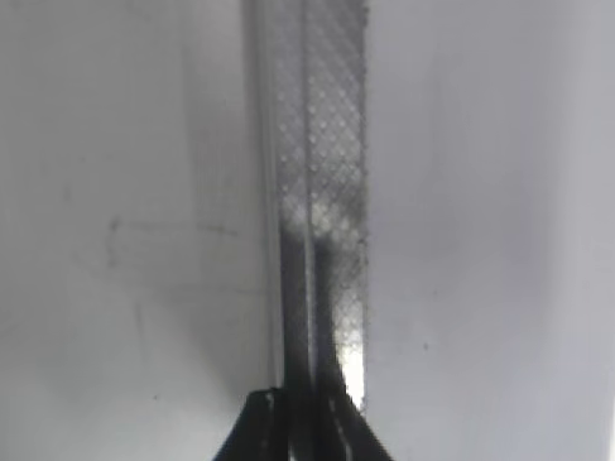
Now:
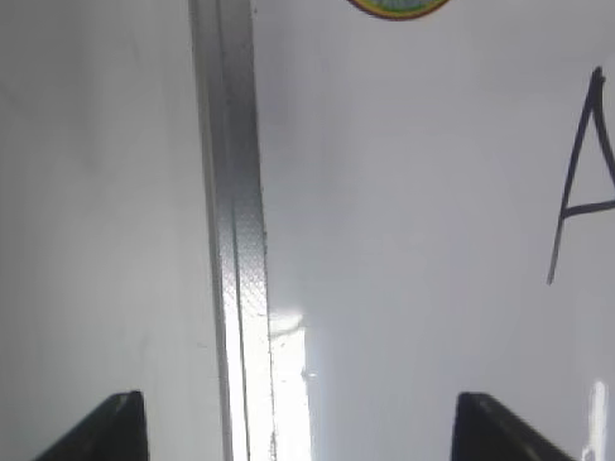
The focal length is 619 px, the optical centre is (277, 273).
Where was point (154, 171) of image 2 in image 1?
out of view
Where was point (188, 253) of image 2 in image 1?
[200, 10]
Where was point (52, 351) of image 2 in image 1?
out of view
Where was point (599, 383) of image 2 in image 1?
out of view
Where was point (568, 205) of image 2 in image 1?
out of view
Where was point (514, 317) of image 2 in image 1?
out of view
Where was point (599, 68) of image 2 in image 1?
out of view
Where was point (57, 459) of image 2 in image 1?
on the gripper
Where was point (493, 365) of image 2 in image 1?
out of view
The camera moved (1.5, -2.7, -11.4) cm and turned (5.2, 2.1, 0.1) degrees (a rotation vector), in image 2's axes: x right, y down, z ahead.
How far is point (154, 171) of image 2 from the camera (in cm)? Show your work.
Match in image 1: out of view, so can't triangulate
Estimated depth ≈ 21.4 cm
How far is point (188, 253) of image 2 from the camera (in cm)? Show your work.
Match in image 1: (200, 10)
Lens distortion: small
With the camera's turn undone = (200, 10) rotated by (-5.2, -2.1, -0.1) degrees = (179, 73)
Parallax in y = 73 - 253 = -180 px
Pixels from centre = 73 - 273 = -200 px
Depth = (focal length · move down - pixels from centre · move ahead) / parallax = (619 · (-2.7) - (-200) · (-11.4)) / (-180) = (-1671.3 - 2280) / (-180) = -3951.3 / (-180) = 22.0 cm
